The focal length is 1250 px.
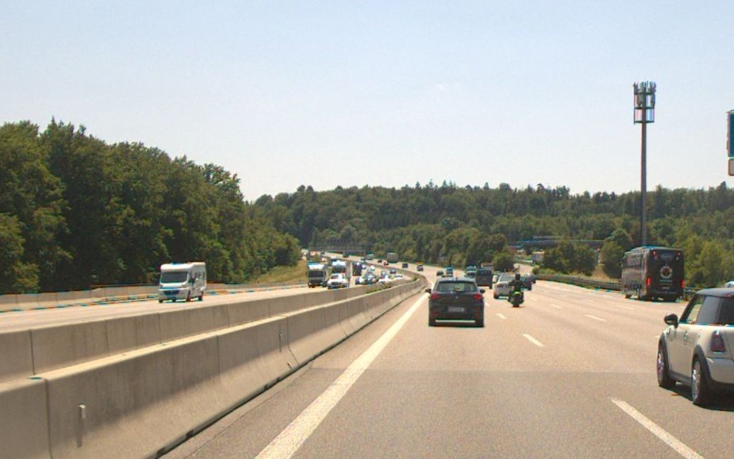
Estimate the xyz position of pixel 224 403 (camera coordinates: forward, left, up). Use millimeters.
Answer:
(13730, 1537, -1809)

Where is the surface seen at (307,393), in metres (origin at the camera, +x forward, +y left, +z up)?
(16.49, 0.77, -2.06)

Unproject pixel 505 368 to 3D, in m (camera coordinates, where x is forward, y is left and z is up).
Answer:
(21.09, -2.35, -2.24)

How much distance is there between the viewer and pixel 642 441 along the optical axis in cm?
1167

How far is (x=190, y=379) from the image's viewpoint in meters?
12.5

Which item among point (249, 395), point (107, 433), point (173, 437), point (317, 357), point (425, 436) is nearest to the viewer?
point (107, 433)

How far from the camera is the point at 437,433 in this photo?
40.3 ft

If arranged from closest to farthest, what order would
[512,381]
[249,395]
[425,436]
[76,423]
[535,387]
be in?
[76,423] → [425,436] → [249,395] → [535,387] → [512,381]

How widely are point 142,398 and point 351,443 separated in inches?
82.5

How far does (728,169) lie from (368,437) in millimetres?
49534

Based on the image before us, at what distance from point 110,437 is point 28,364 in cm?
444

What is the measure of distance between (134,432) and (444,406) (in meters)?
5.50

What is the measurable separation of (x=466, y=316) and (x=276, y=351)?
1819cm

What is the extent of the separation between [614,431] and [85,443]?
225 inches

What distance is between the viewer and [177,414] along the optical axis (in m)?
11.7

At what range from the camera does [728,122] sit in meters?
58.2

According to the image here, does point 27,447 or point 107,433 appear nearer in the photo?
point 27,447

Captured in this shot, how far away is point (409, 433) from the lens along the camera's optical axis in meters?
12.4

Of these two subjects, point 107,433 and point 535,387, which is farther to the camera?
point 535,387

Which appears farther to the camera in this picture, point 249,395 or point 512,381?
point 512,381

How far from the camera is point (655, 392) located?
16.6 meters

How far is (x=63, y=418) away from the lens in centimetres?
837

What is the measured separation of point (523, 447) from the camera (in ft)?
37.1
